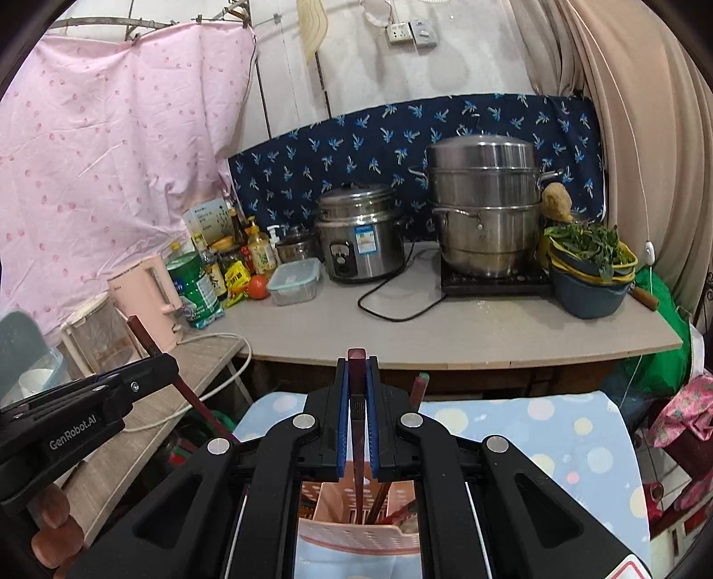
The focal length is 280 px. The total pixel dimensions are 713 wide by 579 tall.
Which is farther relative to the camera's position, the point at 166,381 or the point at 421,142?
the point at 421,142

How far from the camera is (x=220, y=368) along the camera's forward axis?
52.2cm

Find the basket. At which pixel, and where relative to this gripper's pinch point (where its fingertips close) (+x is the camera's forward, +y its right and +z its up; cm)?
(357, 537), offset (5.2, -0.2, -17.9)

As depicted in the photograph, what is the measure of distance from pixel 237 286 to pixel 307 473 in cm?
89.6

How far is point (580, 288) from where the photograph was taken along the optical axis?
427 mm

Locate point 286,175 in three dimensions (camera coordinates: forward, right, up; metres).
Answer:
(0.983, -0.281, 0.485)

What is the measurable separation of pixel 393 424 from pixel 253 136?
1.30 meters

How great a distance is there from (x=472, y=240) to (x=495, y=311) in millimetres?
165

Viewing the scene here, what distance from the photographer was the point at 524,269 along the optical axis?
1.938ft

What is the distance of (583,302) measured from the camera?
43.8 cm

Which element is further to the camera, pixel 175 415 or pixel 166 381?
pixel 175 415

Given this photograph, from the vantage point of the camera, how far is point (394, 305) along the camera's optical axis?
0.66 metres

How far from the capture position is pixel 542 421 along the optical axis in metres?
0.33

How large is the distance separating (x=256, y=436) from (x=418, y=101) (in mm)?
1007

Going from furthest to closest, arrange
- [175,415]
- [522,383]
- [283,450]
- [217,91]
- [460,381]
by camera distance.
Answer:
[217,91], [522,383], [460,381], [175,415], [283,450]

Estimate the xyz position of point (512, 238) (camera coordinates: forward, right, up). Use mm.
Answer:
(529, 338, 135)

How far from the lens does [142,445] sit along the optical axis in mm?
320

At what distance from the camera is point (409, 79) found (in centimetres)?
77.0
